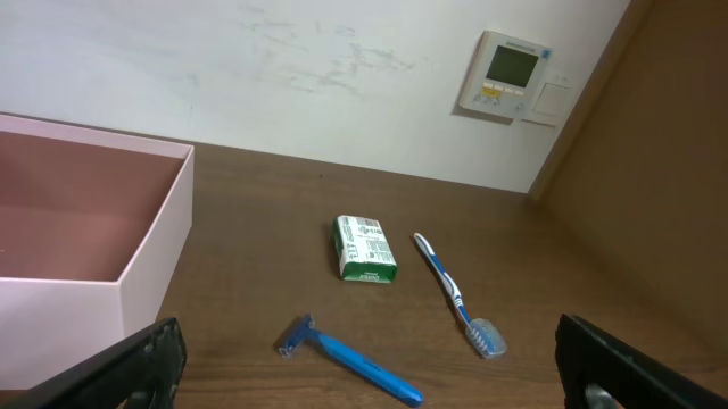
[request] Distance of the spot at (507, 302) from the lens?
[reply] I'd estimate 0.425 meters.
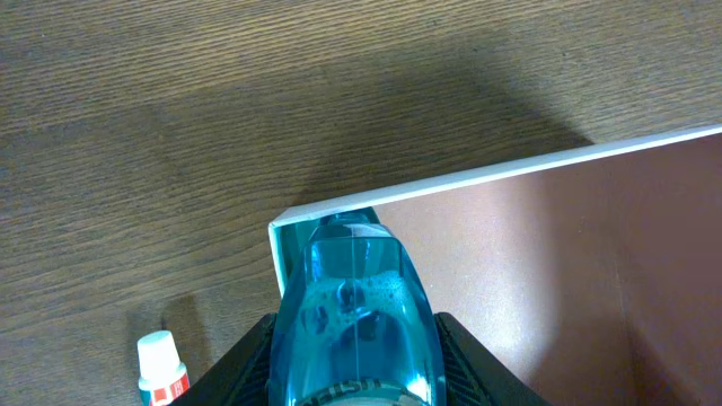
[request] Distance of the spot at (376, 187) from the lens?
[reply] I'd estimate 0.211 meters.
